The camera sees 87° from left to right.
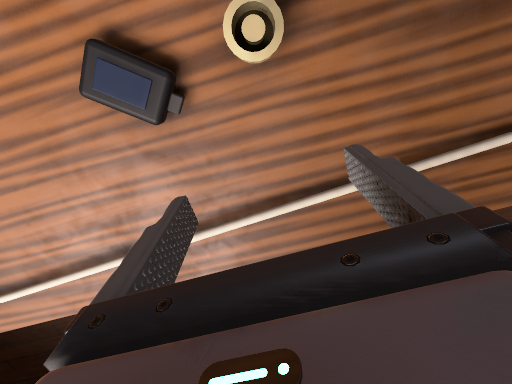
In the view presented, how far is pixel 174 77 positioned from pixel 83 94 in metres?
0.096

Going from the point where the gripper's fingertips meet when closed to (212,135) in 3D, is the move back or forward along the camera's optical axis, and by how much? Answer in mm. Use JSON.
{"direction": "forward", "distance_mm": 133}

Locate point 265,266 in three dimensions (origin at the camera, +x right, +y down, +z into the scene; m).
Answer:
(0.003, 0.020, 0.074)

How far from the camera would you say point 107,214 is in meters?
0.363

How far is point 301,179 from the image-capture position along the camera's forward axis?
339 millimetres

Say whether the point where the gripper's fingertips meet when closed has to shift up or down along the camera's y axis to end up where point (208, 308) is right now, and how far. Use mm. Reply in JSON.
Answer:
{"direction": "down", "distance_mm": 32}

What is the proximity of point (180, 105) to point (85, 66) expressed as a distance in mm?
97

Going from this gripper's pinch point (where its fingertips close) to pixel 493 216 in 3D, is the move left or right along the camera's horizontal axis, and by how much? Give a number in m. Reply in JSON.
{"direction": "right", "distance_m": 0.061}

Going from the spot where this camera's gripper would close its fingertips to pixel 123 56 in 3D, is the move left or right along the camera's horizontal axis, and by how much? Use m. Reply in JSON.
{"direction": "left", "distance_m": 0.138}

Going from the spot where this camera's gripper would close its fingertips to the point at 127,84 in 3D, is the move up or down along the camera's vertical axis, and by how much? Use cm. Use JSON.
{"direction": "up", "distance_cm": 10.6}

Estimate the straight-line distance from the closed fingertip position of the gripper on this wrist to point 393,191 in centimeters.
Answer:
9.1

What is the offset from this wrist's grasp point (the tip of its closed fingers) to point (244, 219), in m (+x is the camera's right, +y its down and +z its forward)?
(-0.022, 0.038, 0.155)

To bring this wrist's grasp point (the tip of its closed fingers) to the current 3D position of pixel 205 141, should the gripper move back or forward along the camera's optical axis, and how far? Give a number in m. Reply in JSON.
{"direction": "forward", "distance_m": 0.136}

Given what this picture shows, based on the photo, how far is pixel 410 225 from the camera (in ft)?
0.230

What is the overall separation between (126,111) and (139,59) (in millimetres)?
54

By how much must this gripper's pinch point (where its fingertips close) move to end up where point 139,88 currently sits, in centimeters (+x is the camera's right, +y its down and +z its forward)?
(-12.6, -10.2, 8.7)

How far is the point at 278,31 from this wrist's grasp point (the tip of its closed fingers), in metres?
0.155

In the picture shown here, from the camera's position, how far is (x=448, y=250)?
0.059 m

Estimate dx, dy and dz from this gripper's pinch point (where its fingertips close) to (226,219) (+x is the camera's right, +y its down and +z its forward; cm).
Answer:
(-4.7, 4.0, 17.8)

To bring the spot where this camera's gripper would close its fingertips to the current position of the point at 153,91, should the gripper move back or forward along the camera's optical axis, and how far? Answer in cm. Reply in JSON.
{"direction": "forward", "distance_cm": 9.1}
